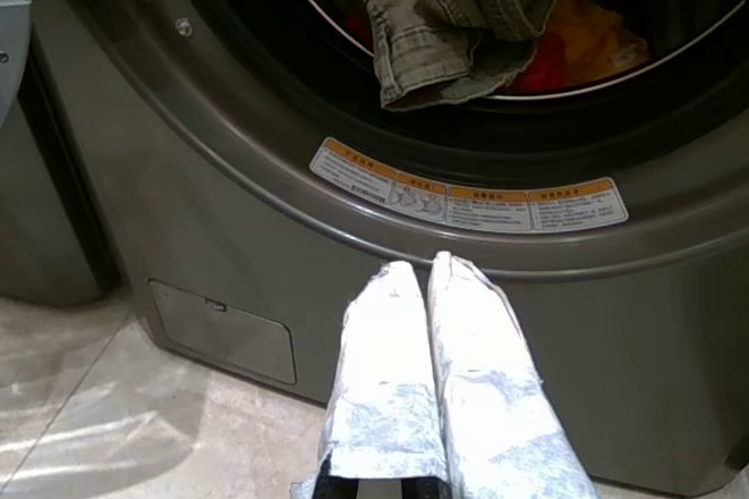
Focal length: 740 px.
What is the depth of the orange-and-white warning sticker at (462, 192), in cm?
55.4
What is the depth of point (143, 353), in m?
0.866
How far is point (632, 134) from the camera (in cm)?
46.9
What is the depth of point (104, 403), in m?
0.823
